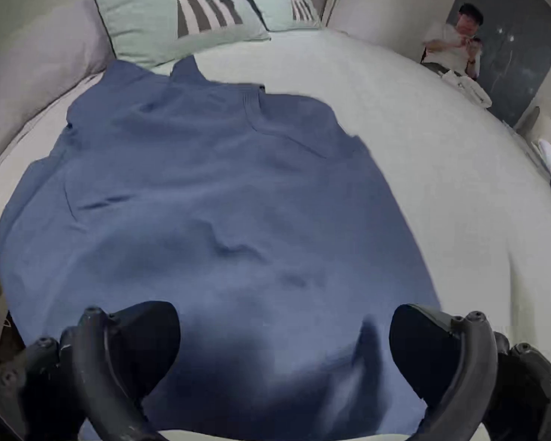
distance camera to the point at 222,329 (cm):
11.2
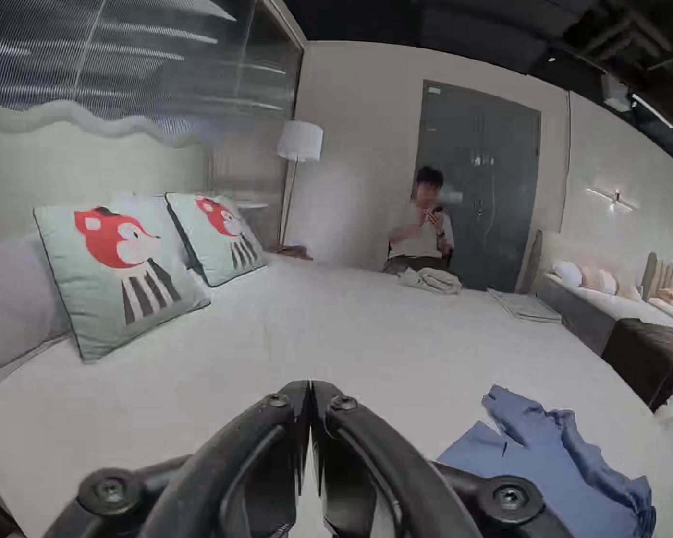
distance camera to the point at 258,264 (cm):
114.9
